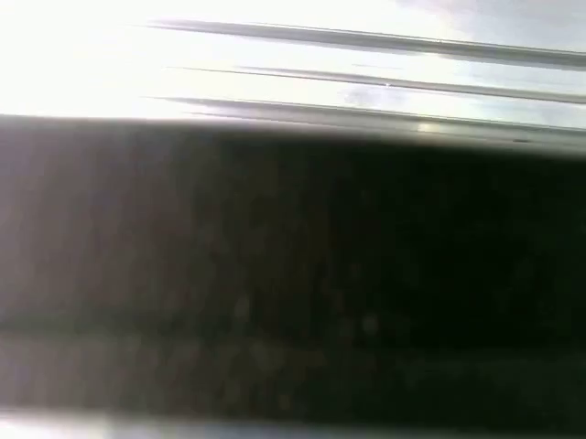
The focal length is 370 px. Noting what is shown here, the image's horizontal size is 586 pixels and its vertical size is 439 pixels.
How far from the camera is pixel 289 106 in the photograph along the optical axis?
0.184 meters

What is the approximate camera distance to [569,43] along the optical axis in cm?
18.9

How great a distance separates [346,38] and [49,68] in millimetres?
150

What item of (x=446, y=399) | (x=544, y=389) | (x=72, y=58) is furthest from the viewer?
(x=446, y=399)

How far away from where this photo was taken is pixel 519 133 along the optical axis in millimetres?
188

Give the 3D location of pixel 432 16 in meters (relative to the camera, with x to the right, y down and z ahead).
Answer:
(0.073, -0.107, 0.185)

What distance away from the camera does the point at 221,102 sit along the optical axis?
18.5 centimetres

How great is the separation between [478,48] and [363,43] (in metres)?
0.060

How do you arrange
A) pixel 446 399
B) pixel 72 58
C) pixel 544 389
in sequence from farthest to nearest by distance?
pixel 446 399 > pixel 544 389 > pixel 72 58

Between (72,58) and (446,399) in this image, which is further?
(446,399)

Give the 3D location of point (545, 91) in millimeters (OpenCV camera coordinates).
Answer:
(135, -70, 191)

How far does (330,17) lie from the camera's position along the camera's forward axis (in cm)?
18.4

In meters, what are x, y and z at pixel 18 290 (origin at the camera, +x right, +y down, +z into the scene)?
(-0.119, 0.029, 0.157)

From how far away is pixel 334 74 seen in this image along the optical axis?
18.7cm

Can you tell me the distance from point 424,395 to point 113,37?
304 mm

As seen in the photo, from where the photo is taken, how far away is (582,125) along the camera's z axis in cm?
19.0

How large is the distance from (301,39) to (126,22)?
0.290ft

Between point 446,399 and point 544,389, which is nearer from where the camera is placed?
point 544,389

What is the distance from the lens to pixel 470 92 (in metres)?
0.190

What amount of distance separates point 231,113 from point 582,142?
0.605ft

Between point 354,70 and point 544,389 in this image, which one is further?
point 544,389

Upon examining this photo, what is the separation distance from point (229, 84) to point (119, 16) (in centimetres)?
6.4

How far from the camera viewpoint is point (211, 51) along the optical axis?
0.604 ft
